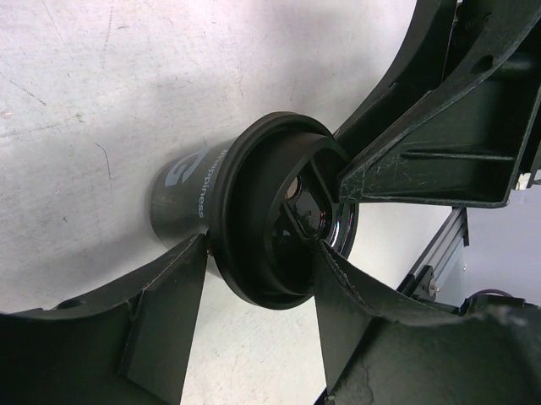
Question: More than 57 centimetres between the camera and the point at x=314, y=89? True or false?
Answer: False

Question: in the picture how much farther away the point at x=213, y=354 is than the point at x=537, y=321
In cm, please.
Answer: 21.0

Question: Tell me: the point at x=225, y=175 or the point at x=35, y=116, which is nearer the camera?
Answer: point at x=225, y=175

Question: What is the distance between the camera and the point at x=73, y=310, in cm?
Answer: 6.6

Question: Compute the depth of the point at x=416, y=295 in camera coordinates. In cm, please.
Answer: 49.1

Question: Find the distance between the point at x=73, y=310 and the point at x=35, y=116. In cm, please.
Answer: 13.6

